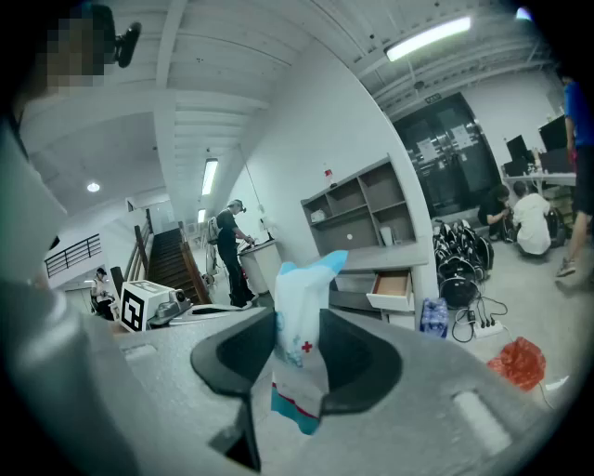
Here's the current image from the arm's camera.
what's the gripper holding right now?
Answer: a white and blue packet with a red cross
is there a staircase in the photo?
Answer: yes, there's a staircase on the left side.
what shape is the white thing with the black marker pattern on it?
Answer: it's shaped like a cube or box.
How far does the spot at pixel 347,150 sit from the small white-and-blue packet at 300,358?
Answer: approx. 127.9 cm
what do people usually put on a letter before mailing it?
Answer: a postage stamp
